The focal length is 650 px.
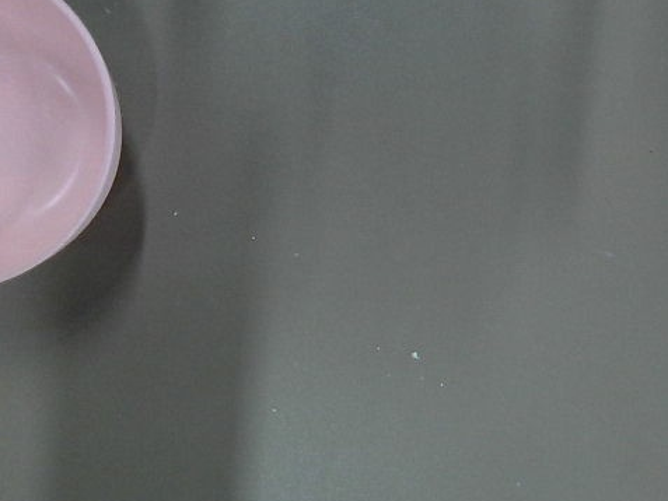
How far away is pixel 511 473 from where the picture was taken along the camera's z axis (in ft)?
1.047

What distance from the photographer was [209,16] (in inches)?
12.55

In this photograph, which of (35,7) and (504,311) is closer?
(35,7)

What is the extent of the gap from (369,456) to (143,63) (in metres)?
0.222

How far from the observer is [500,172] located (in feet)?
1.043

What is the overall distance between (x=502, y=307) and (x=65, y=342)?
0.214 metres

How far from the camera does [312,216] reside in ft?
1.047

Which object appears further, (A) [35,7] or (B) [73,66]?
(B) [73,66]

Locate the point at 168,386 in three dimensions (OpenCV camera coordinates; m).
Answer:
(-0.080, 0.066, 0.320)

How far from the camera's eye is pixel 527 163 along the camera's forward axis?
1.042ft

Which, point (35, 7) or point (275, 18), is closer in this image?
point (35, 7)

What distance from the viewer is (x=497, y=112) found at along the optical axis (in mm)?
318

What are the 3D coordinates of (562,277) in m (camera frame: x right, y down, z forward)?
(0.114, 0.014, 0.318)

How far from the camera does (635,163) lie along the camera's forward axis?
317 millimetres

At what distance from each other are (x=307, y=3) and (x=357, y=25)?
2.7 centimetres

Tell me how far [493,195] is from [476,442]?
0.407 feet

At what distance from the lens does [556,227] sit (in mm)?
318

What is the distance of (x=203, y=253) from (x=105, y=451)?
0.350 ft

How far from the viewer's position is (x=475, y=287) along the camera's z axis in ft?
1.045

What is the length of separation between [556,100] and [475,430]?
0.557ft

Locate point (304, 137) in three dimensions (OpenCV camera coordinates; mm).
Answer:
(-14, -55, 319)
